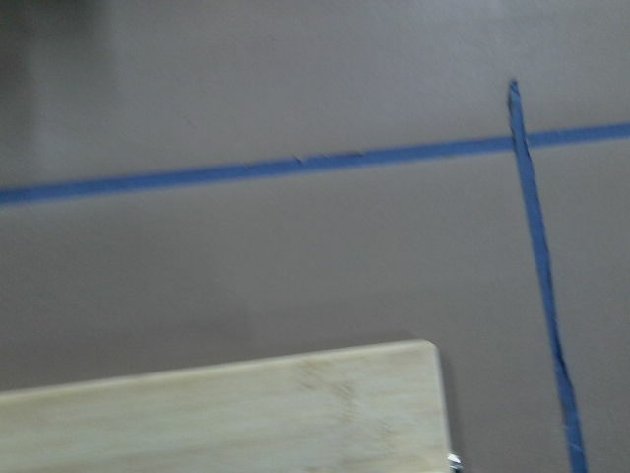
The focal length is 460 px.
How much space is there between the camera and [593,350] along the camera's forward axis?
275mm

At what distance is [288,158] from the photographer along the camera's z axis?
276 millimetres

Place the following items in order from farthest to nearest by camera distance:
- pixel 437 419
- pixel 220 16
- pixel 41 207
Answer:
pixel 220 16
pixel 41 207
pixel 437 419

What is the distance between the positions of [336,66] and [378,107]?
0.122ft

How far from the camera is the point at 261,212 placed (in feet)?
0.887

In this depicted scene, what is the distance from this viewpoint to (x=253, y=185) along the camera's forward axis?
272 mm

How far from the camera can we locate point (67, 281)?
10.14 inches

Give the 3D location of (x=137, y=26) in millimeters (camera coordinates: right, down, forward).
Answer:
(-109, -130, 280)

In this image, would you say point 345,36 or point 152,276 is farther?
point 345,36

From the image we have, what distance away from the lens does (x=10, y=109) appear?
26.7 centimetres

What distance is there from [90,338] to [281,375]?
0.358ft

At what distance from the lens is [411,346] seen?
245 mm

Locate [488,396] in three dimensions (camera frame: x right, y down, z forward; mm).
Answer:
(100, 91, 263)

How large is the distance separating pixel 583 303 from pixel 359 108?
18.1 centimetres

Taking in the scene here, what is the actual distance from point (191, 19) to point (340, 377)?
23.1 centimetres

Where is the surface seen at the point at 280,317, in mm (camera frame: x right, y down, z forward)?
(-20, 45, 262)

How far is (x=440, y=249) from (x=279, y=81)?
142mm

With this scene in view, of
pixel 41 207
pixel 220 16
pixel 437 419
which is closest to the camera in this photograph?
pixel 437 419

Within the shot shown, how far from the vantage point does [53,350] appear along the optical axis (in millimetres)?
250

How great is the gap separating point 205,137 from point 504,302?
20.4cm

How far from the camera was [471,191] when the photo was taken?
28.0cm

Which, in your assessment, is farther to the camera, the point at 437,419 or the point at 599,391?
the point at 599,391

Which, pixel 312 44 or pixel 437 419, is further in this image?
pixel 312 44
